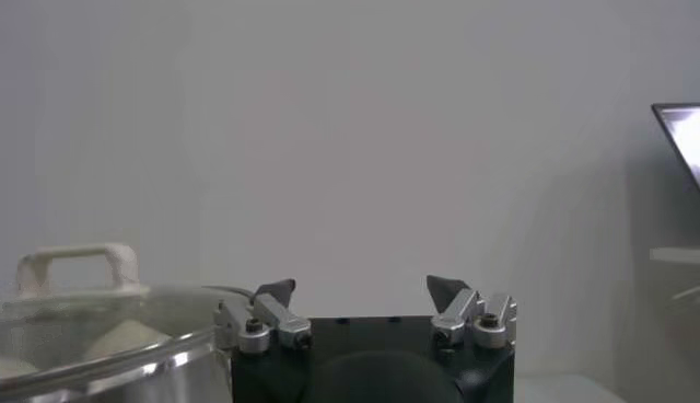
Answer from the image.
At what distance from the camera does the point at x=196, y=44 appear?
Answer:
Looks like 0.674 m.
Is the point at x=532, y=322 at less than 0.88 m from the camera?
Answer:
Yep.
How far from the camera would you say the point at x=678, y=241 is?
Answer:
About 0.619 m.
Let me know the depth of the point at x=257, y=118.
Answer:
0.675 m or so.
What's the z-distance of the point at x=645, y=19 from the camera?
Answer:
Its depth is about 0.642 m.
Say whether the point at x=311, y=21 is located less than 1.3 m from the camera that shot this.
Answer:
Yep.
